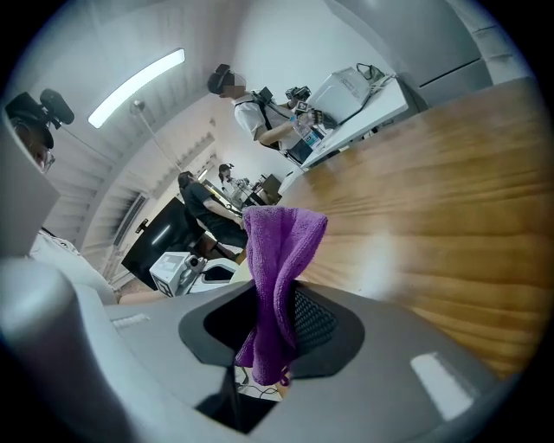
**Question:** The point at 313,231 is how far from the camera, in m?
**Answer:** 0.102

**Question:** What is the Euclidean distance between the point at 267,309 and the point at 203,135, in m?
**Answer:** 4.459

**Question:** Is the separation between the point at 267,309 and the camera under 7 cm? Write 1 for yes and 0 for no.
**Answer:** 0

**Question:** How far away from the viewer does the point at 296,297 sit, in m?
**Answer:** 0.087

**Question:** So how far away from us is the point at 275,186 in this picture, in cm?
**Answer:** 312.5

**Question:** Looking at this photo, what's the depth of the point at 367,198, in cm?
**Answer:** 20.7

